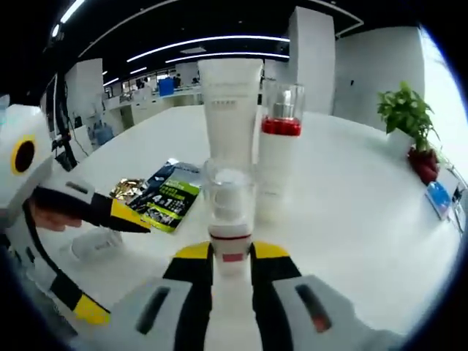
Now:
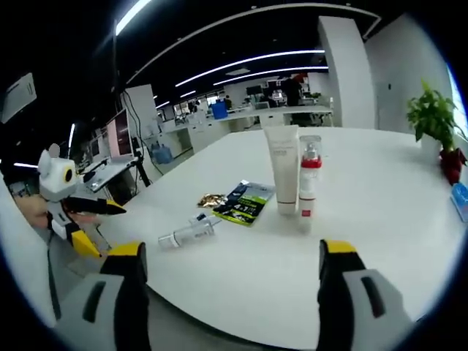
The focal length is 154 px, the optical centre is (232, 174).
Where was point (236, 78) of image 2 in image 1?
[190, 57]
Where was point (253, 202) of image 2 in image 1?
[180, 191]
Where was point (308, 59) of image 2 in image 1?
[271, 46]
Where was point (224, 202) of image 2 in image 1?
[141, 191]
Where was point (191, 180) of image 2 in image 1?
[112, 161]
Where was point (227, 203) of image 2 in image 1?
[145, 193]
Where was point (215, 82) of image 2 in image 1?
[167, 60]
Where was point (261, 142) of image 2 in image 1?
[203, 116]
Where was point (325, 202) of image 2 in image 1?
[289, 194]
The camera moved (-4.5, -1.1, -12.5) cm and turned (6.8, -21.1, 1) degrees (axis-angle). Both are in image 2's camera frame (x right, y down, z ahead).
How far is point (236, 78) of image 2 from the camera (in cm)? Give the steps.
Same point in image 1: (190, 57)
Lens distortion: too large to triangulate
Depth by eye ≈ 503.3 cm
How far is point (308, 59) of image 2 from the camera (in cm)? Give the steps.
Same point in image 1: (271, 46)
Lens distortion: too large to triangulate
Depth by eye ≈ 378.4 cm
